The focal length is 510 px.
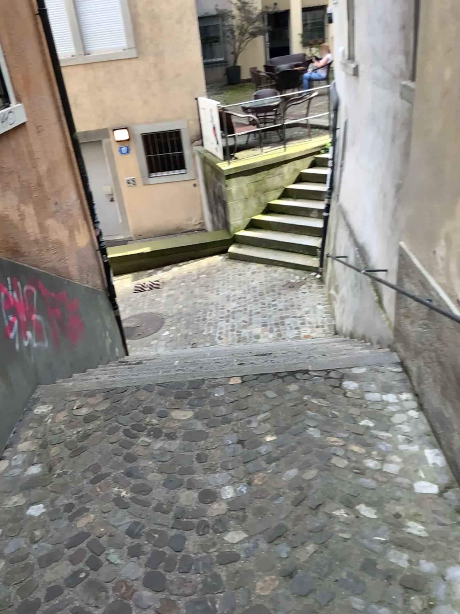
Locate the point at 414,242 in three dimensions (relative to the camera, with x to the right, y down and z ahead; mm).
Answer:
(953, -298, 2611)

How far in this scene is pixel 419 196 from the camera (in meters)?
2.49

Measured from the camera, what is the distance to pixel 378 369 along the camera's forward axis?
321 cm

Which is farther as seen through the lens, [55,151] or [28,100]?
[55,151]

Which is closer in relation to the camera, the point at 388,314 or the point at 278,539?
the point at 278,539

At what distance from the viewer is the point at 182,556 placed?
216 centimetres

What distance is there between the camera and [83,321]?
4.41 m

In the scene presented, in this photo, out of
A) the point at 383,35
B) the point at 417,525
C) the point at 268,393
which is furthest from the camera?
the point at 383,35

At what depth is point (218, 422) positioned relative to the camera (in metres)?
2.95

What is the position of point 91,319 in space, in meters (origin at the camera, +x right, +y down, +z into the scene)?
(-1.24, 0.17, 4.56)

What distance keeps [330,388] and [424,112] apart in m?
1.63

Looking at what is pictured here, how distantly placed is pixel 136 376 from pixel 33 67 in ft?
8.01

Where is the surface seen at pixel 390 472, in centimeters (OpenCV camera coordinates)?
(78, 83, 245)

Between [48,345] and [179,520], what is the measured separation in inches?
75.0

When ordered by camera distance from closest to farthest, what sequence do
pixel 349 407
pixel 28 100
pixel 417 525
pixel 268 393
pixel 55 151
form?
pixel 417 525, pixel 349 407, pixel 268 393, pixel 28 100, pixel 55 151

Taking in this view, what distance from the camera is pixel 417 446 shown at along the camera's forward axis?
259 centimetres

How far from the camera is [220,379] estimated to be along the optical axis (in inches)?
132

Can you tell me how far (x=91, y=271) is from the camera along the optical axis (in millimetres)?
4699

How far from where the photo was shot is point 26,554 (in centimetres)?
225

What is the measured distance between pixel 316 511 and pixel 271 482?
10.7 inches

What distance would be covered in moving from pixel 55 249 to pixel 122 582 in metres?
2.95

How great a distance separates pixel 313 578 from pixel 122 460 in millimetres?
1181

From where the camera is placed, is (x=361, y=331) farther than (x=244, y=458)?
Yes
